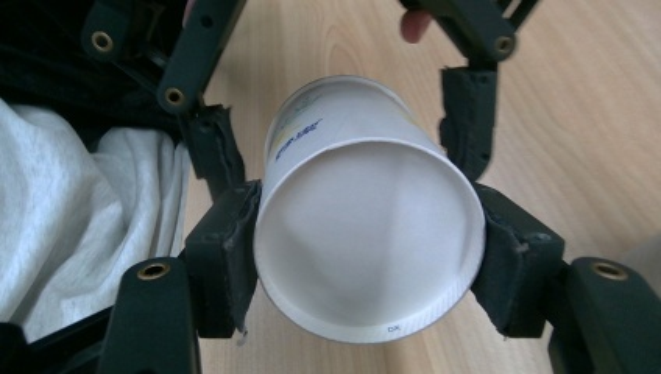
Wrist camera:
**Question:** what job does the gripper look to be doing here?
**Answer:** It seems to be gripping or picking up a paper cup.

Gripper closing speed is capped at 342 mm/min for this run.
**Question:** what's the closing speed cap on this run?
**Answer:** 342 mm/min

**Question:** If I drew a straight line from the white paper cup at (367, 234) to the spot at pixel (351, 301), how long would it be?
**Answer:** Approximately 1.8 cm.

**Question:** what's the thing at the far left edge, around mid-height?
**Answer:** light grey fabric

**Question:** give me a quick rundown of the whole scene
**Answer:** A black gripper has its jaws on either side of a white paper cup with blue print on its side, over a light wood-grain surface. Light grey fabric and a dark area are on the left, and a bit of a fingertip shows near the top.

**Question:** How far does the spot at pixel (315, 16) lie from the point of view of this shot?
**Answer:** Approximately 32.6 cm.

